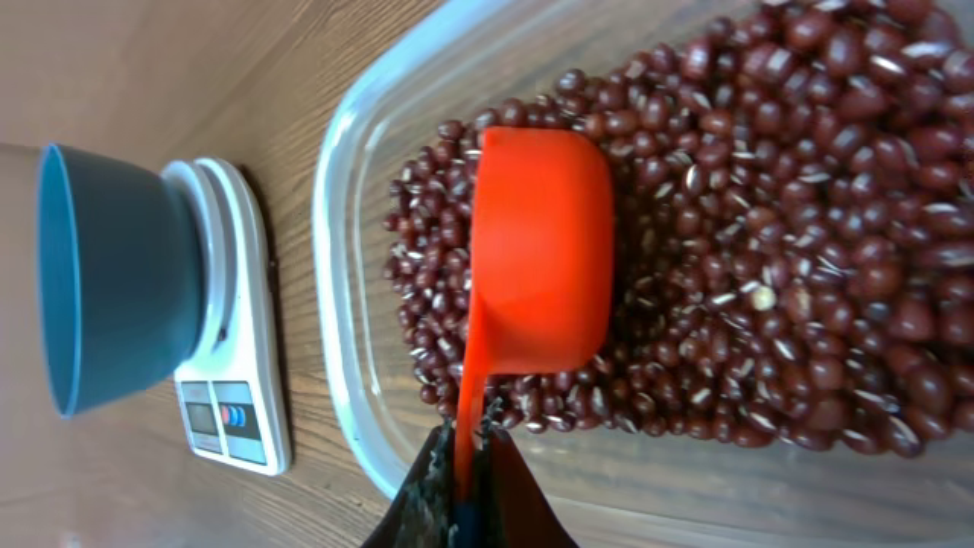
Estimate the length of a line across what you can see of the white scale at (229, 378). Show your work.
Real span ≈ 21.4 cm
Edges: (202, 158), (239, 466)
Span in the image = √((239 - 202)² + (466 - 158)²) = 310 px
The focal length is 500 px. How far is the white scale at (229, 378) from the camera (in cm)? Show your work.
Distance from the camera = focal length · real span / span in the image = 500 · 21.4 / 310 = 34.5 cm
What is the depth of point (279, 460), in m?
0.305
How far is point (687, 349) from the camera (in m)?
0.122
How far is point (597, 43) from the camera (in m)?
0.111
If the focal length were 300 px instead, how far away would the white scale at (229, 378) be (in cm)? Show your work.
Distance from the camera = focal length · real span / span in the image = 300 · 21.4 / 310 = 20.7 cm
